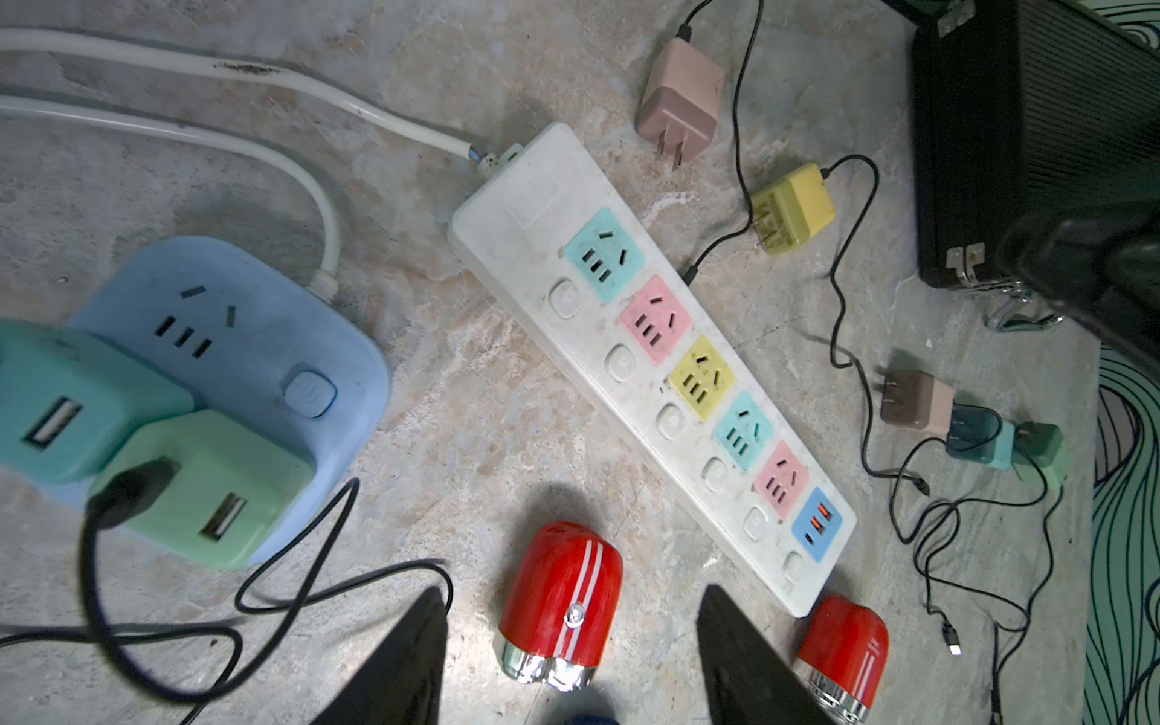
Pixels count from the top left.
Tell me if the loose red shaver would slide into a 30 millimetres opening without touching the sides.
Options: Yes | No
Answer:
No
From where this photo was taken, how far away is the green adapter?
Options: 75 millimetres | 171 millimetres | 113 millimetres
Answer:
113 millimetres
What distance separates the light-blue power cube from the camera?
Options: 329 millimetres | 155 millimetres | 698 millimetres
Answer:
155 millimetres
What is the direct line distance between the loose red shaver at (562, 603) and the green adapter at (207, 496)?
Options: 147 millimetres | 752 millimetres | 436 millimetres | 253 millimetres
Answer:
147 millimetres
